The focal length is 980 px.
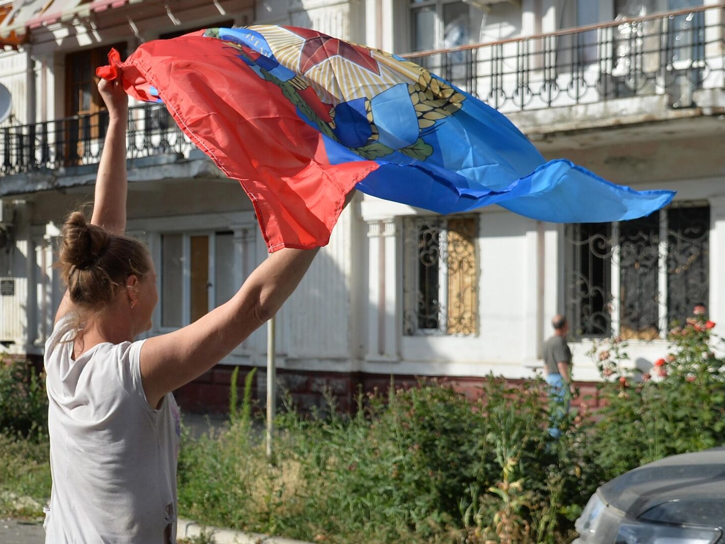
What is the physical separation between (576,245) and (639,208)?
9858 mm

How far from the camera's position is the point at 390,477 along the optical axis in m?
7.06

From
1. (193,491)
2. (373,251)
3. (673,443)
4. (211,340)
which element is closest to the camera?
(211,340)

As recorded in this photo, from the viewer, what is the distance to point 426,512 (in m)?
6.81

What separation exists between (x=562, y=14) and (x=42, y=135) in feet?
34.2

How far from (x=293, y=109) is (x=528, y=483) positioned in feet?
13.7

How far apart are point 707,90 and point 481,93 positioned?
3.65m

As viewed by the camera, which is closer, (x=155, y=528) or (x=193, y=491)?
(x=155, y=528)

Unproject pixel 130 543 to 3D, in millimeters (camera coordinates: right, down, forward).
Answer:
(-586, 686, 2445)

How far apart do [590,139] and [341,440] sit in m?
6.59

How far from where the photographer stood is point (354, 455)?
7589 mm

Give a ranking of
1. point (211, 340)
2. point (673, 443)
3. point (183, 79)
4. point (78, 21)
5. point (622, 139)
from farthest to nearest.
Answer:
point (78, 21) → point (622, 139) → point (673, 443) → point (183, 79) → point (211, 340)

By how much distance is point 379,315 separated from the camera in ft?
49.7

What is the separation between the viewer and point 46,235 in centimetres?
1951

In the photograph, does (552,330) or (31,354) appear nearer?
(552,330)

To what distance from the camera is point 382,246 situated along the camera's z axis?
15131 millimetres

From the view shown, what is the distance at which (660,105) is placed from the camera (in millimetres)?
11889

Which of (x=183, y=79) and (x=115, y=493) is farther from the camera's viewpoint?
(x=183, y=79)

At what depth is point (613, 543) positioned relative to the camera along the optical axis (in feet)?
12.8

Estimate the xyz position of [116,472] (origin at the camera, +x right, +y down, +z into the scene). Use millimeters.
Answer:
(-620, 505, 2438)

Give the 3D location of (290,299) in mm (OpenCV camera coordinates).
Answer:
(-1149, 439, 15601)

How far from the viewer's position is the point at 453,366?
1440cm

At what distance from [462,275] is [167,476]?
1216 cm
